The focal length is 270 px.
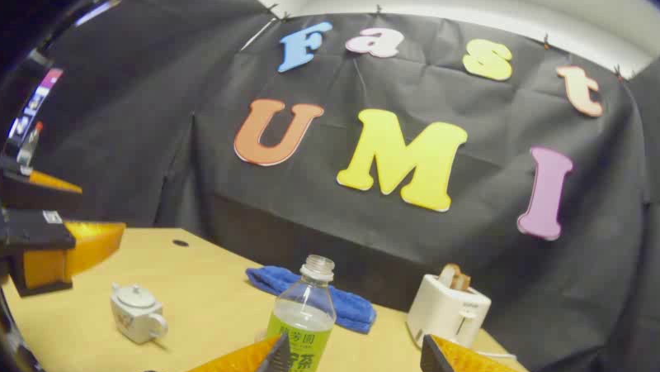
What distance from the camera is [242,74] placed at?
1.185 m

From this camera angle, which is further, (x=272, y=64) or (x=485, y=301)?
(x=272, y=64)

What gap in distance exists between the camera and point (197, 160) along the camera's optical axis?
3.461ft

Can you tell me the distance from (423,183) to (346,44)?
0.841 metres

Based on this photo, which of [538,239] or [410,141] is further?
[410,141]

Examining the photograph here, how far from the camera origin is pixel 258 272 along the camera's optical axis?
0.598 meters

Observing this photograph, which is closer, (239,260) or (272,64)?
(239,260)

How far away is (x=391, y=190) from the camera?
76.4 centimetres

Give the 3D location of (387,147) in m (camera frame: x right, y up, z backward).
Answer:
(0.177, 0.140, -0.816)

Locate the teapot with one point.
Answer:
[136,313]

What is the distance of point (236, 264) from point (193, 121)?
0.827 metres

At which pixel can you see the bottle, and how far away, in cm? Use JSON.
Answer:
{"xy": [299, 331], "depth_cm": 19.1}

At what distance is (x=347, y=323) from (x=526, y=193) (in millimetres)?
619

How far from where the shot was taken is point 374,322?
54.8 centimetres

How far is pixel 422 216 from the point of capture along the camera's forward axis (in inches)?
27.79

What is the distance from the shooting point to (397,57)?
0.956 m

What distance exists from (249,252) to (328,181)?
387 mm

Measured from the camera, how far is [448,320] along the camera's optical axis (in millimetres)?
406

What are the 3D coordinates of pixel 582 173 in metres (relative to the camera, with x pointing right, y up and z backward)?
(0.758, 0.086, -0.534)
